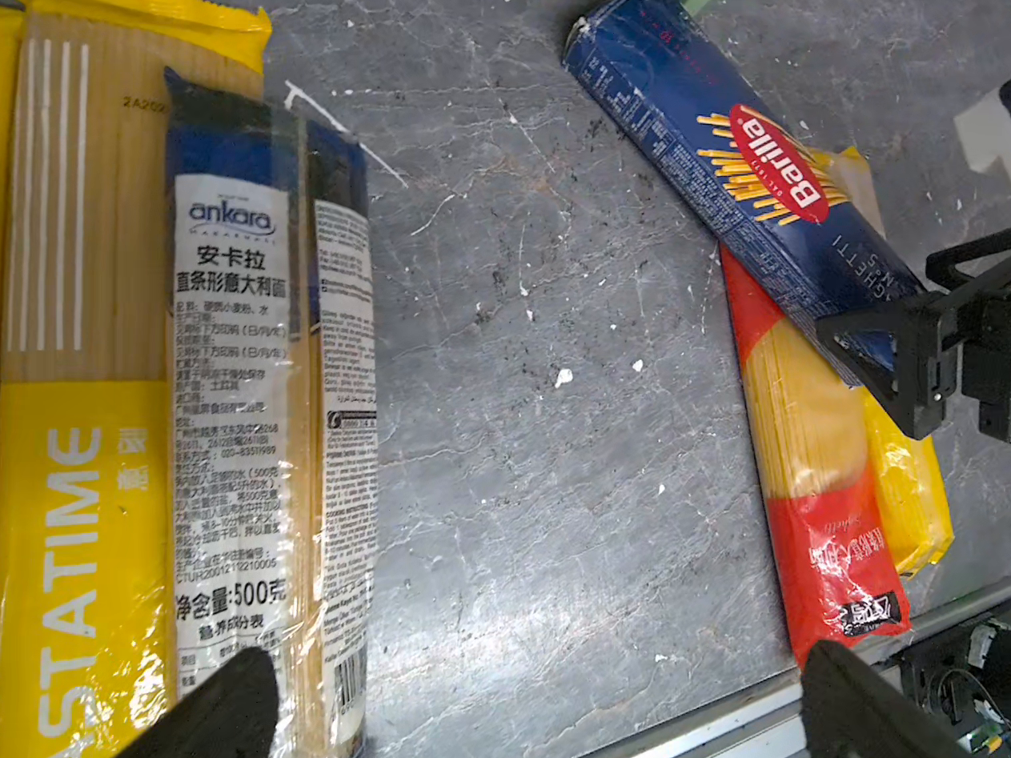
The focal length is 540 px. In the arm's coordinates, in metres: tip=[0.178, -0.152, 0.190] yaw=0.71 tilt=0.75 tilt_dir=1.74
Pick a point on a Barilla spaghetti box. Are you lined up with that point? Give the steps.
Barilla spaghetti box: at (641, 56)
Where the gripper would land if lowered vertically: (379, 548)
Error right in the image ≈ 0.130 m
Error up in the image ≈ 0.252 m
Image right, in the arm's axes = (cos(yaw), sin(yaw)) = (cos(0.71), sin(0.71)) = (0.758, 0.652)
Image up, in the arm's axes = (-sin(yaw), cos(yaw)) = (-0.652, 0.758)
Move = error right × image right + error up × image up = 0.130 × (0.758, 0.652) + 0.252 × (-0.652, 0.758) = (-0.066, 0.276) m
New position = tip + move = (0.178, -0.152) + (-0.066, 0.276) = (0.112, 0.124) m
Length of the move = √((-0.066)² + 0.276²) = 0.284 m
Lined up (within 0.02 m)? 0.284 ≥ 0.02, so no
